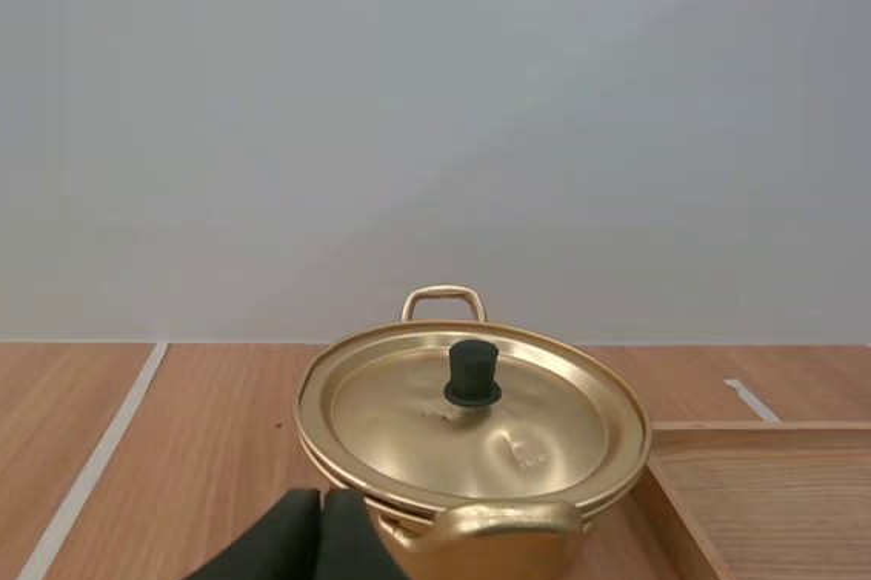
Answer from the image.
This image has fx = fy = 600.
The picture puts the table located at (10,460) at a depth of 13.7 inches.
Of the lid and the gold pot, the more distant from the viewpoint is the lid.
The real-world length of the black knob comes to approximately 1.3 inches.
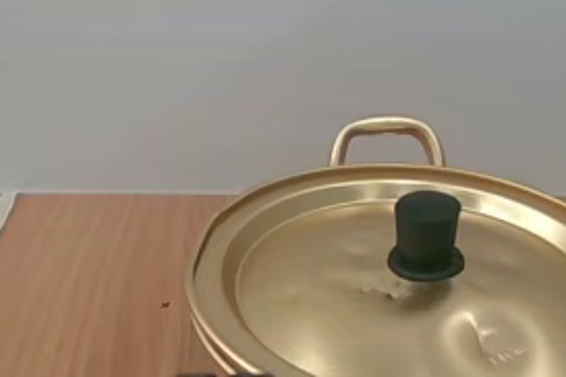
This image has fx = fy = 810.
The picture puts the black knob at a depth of 10.9 inches.
